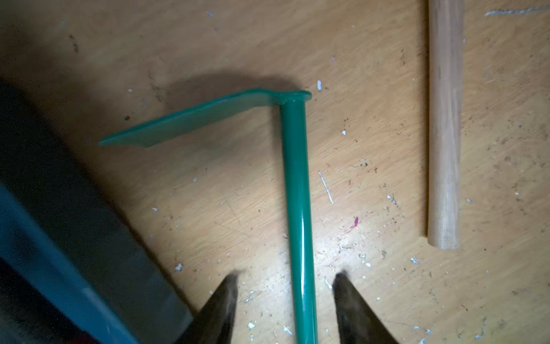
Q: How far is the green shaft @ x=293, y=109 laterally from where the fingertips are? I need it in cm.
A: right 1.0 cm
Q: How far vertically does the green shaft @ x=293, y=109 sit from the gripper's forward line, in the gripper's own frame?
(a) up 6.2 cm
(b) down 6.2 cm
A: a
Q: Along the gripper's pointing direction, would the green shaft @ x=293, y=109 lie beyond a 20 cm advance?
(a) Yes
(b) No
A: b
